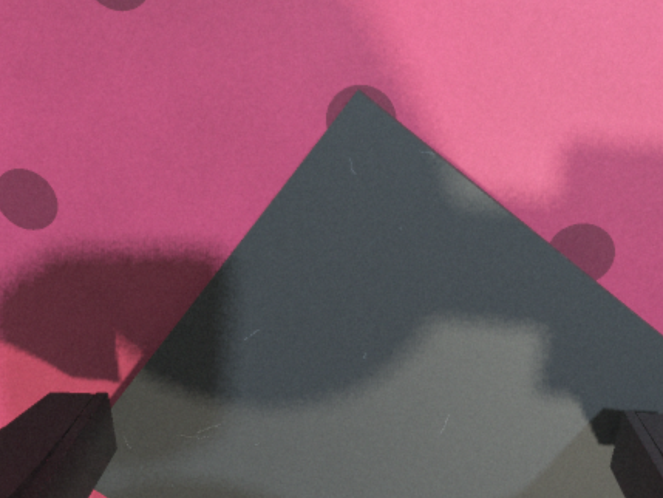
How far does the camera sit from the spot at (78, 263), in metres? Estimated at 0.096 metres.
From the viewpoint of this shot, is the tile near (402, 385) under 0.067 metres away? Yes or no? No
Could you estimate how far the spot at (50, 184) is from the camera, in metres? 0.091 metres or so.
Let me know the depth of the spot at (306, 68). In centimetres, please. Estimated at 7.8 centimetres.
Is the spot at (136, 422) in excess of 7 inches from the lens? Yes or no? No
